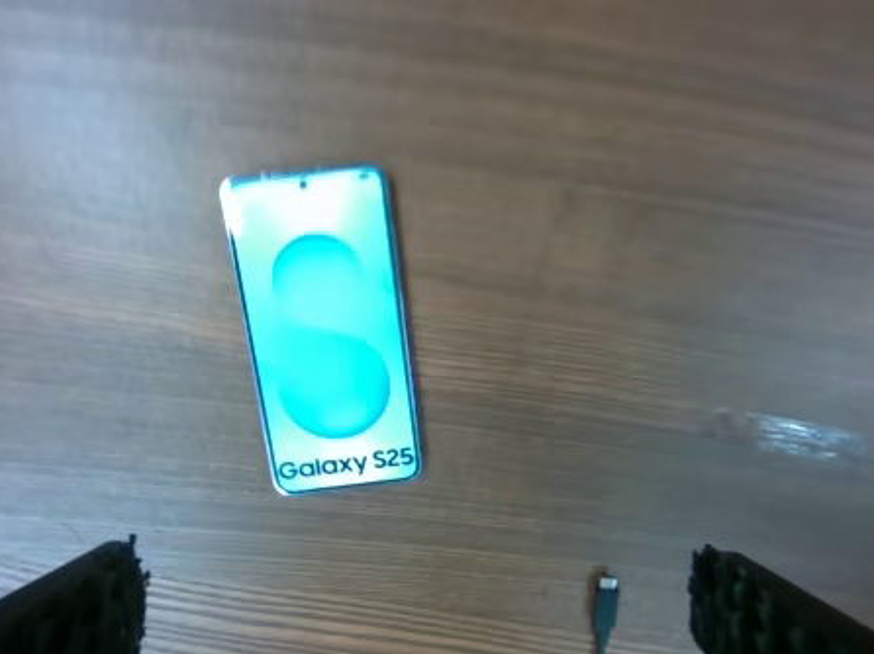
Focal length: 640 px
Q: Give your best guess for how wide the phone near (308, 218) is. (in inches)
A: 2.8 inches, roughly.
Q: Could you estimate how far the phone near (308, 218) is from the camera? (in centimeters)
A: It's roughly 27.2 centimeters from the lens.
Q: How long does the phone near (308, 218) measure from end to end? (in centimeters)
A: It comes to about 14.4 centimeters.
